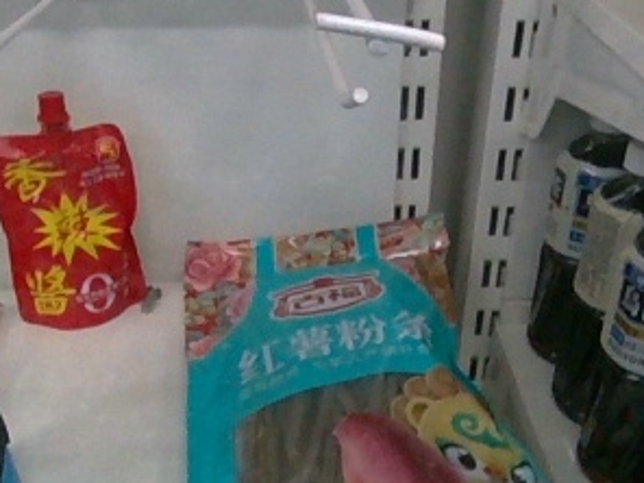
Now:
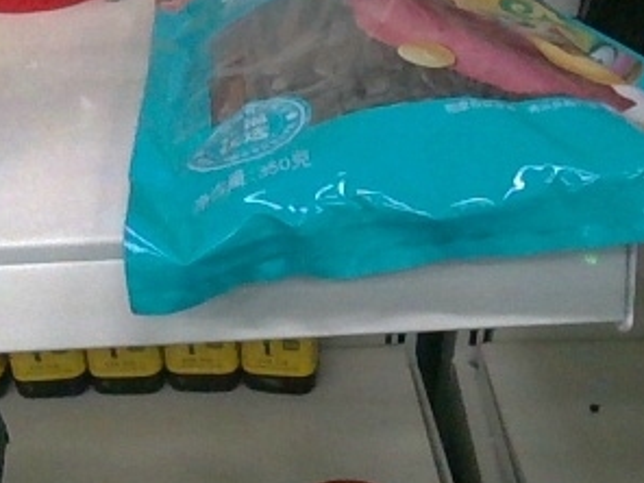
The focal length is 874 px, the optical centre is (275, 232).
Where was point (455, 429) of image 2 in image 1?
out of view
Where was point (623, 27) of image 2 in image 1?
[563, 344]
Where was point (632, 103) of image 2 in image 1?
out of view
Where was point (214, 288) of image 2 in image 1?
out of view
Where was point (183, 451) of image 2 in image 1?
out of view
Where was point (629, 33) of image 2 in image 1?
[567, 354]
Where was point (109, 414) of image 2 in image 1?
out of view
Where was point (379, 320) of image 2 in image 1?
out of view
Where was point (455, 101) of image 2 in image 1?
out of view
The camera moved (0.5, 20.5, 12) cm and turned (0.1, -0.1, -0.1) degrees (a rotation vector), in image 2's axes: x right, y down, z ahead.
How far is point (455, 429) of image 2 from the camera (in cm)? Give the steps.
In image 1: out of view, so can't triangulate
Depth by eye ≈ 70.1 cm
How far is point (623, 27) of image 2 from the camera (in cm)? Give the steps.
In image 1: (563, 344)
Lens distortion: small
Corrected for the turn = (563, 344) rotated by (-0.1, 0.1, 0.1) degrees = (565, 346)
Parallax in y = 346 − 27 = 319 px
Pixels from centre = 346 − 232 = 114 px
Depth = (focal length × move down − pixels from centre × move ahead) ÷ parallax = (874 × 20.5 − 114 × 12) ÷ 319 = (17917 − 1368) ÷ 319 = 16549 ÷ 319 = 51.9 cm
